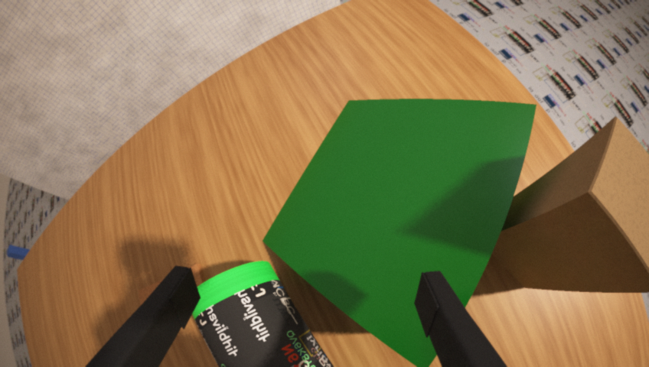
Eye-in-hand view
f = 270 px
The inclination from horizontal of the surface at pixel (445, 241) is 32°.
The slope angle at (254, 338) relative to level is 27°.
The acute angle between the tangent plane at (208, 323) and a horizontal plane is 13°.
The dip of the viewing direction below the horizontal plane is 68°.
